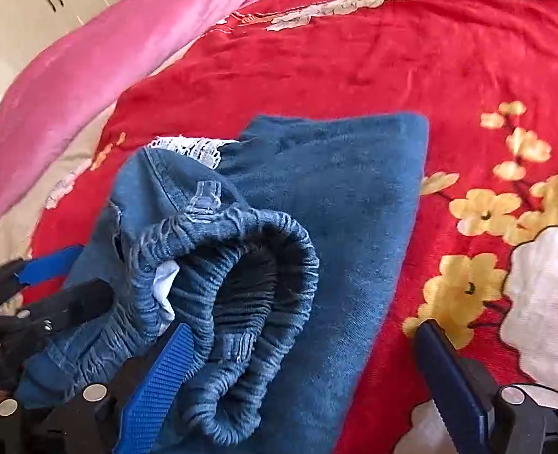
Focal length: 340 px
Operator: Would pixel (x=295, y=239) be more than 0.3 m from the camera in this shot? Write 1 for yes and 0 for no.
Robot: 0
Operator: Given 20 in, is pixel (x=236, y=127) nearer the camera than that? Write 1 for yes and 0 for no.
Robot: 1
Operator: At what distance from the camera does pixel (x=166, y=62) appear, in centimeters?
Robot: 65.1 cm.
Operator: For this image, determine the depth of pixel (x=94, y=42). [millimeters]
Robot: 613 mm.
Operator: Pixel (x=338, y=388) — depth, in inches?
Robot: 3.8 in.
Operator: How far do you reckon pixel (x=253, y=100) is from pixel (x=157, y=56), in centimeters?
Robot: 53.9 cm.
